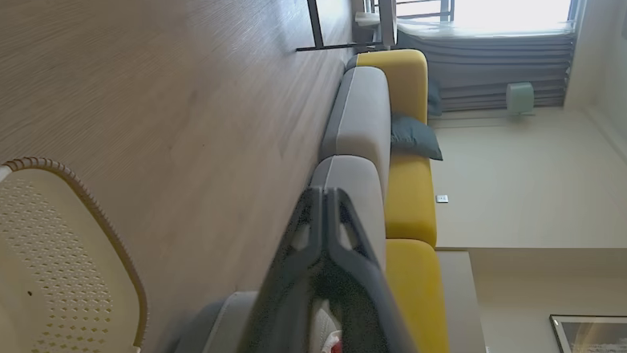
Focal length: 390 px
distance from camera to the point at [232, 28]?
Around 1.154 meters.
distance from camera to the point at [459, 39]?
Around 3.586 meters.
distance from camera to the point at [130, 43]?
Around 0.740 meters.
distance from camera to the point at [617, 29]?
Around 3.161 meters.
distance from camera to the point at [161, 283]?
Around 0.829 meters.
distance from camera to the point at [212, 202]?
Around 1.034 meters.
